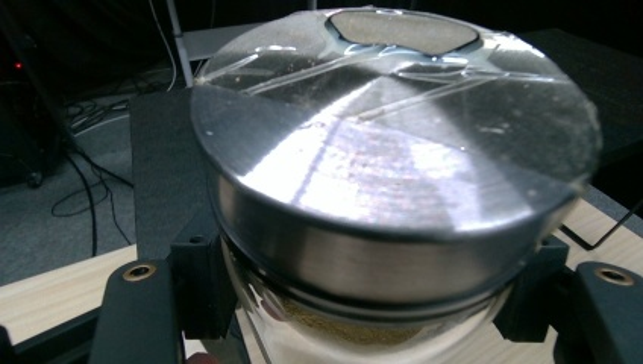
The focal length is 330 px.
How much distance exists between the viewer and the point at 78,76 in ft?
5.914

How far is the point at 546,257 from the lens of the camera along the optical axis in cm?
7.1

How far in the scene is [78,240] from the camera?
3.926 feet

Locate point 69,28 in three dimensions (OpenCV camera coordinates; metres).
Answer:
(-1.286, -0.786, 1.662)

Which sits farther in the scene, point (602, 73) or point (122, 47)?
point (122, 47)

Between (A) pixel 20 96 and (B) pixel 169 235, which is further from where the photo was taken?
(A) pixel 20 96

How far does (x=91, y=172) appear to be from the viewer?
147.1 centimetres

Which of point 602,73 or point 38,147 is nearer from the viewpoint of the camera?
point 602,73

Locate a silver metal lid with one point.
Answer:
(395,173)

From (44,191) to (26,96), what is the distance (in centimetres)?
42.7

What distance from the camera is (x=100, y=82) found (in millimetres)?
1869

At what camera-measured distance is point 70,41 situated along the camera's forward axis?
5.572ft

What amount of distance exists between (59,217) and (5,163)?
1.026 feet

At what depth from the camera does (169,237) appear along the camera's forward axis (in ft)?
0.513

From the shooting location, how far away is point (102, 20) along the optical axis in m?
1.706

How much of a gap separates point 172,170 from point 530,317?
18.3cm

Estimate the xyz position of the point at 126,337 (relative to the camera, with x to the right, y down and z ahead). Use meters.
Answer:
(-0.031, 0.025, 0.052)

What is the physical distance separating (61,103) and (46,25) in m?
0.385
